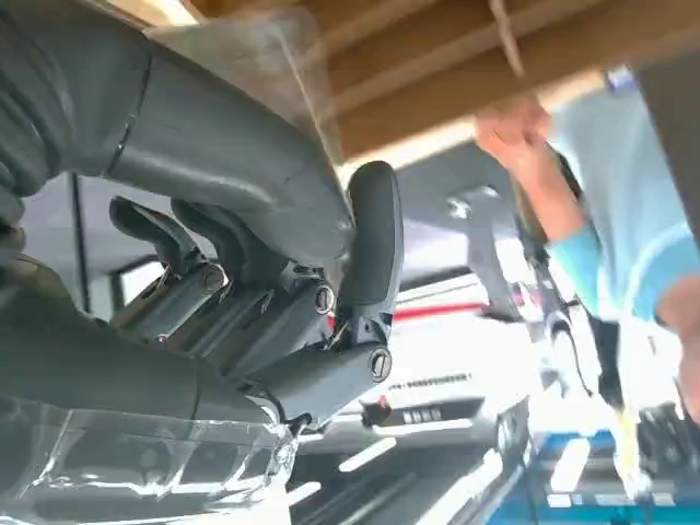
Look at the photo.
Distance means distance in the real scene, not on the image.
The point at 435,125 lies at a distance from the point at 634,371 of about 198 centimeters.
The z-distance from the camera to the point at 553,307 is 196 centimeters.
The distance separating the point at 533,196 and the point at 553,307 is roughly 133 centimeters.
